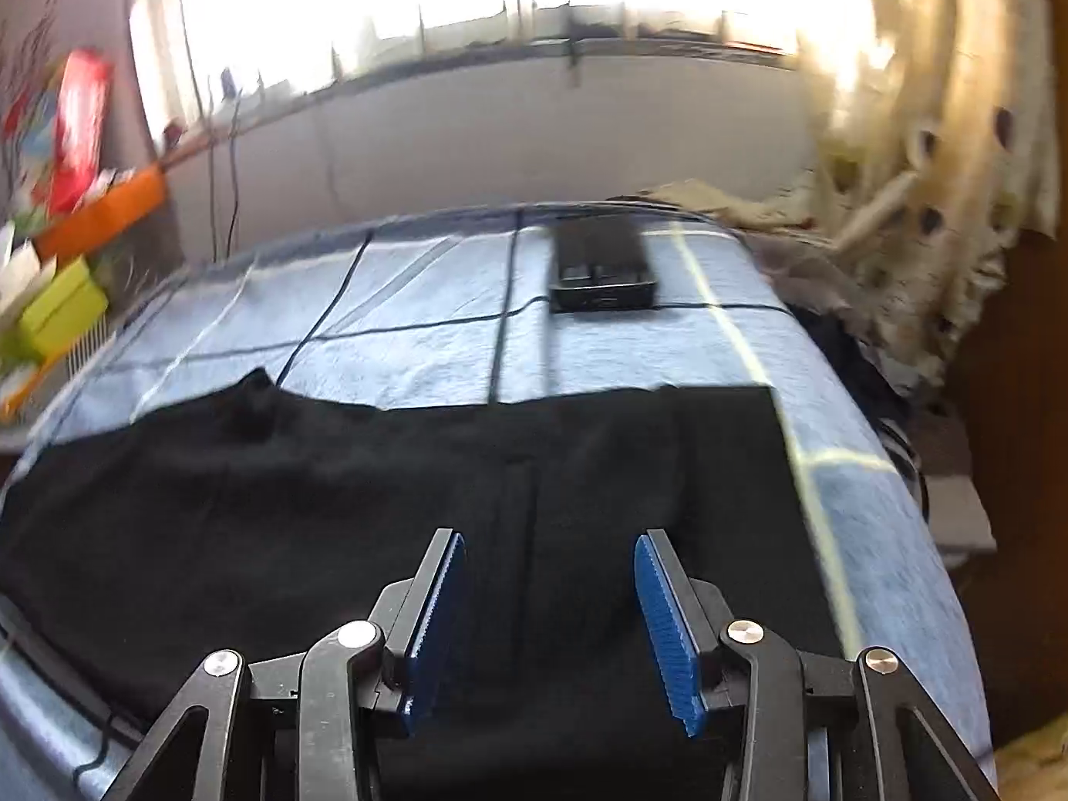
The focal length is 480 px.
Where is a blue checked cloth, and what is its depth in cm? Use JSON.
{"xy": [422, 352], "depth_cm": 31.0}
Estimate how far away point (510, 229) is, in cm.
44.5
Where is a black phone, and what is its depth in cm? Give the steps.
Location: (602, 272)
Endpoints: (552, 264), (646, 260)
Size in pixels = √((646 - 552)² + (264 - 260)²) = 94 px
True size ≈ 7.3 cm
Distance from the camera = focal length · true size / size in pixels = 480 · 7.3 / 94 = 37.3 cm
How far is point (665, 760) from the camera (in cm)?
11.1
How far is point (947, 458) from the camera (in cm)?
48.1
